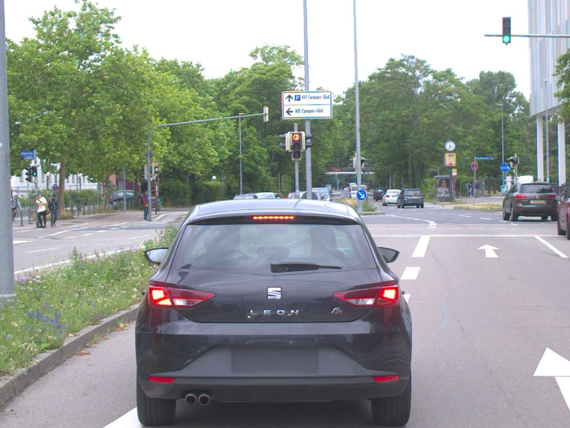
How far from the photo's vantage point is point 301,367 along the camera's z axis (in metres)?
7.62

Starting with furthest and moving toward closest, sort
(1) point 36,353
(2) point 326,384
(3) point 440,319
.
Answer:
(3) point 440,319 → (1) point 36,353 → (2) point 326,384

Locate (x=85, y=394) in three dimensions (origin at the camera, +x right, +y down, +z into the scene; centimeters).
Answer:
(-151, 135, 1027)

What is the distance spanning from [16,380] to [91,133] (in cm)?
6721

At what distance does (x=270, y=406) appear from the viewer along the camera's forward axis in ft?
24.8

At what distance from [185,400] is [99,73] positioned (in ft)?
234

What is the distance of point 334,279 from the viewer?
302 inches

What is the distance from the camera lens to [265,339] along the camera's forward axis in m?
7.55

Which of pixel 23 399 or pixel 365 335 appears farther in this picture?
pixel 23 399

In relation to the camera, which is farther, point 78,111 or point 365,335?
point 78,111

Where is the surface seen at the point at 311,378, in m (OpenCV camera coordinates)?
(0.15, 0.91, 7.60)

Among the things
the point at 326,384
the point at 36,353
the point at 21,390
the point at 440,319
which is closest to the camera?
the point at 326,384

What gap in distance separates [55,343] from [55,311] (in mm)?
2856

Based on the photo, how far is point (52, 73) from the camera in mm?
76006

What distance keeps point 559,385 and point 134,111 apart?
2686 inches

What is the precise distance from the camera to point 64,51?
250 feet

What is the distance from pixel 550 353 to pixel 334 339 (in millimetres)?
5741

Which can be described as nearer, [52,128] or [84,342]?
[84,342]

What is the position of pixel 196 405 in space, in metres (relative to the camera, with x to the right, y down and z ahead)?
(-0.49, 1.05, 7.51)

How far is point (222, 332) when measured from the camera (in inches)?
301

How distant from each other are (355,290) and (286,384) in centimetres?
65

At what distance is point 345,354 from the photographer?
7.55 metres

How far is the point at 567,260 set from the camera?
2713 cm
